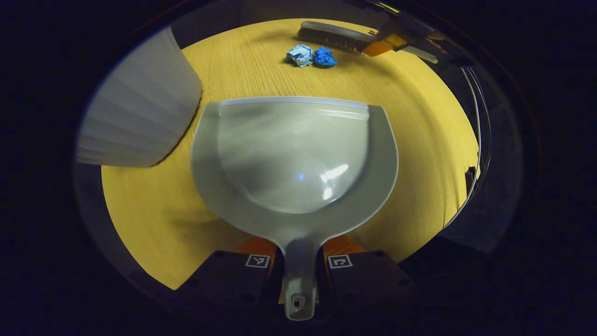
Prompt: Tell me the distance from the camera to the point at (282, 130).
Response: Approximately 149 mm.

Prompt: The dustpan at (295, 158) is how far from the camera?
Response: Approximately 150 mm.

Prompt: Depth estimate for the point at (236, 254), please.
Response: Approximately 73 mm.

